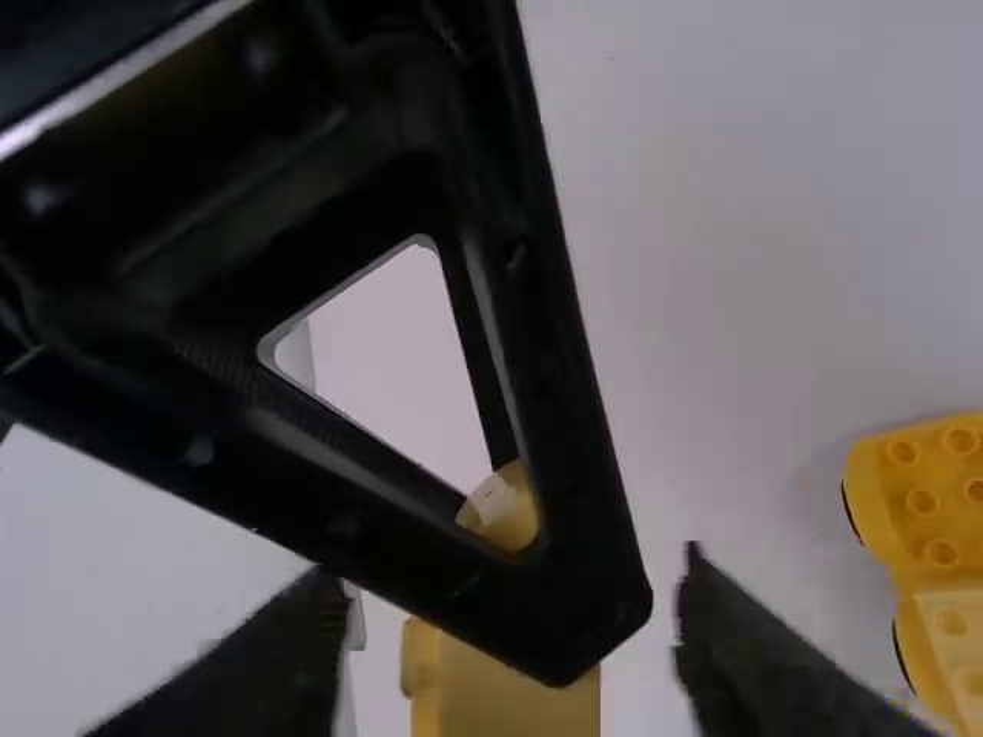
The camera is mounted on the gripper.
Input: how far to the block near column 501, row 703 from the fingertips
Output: 1.6 cm
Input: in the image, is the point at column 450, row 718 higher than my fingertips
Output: no
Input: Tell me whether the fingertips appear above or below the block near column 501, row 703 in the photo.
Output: above
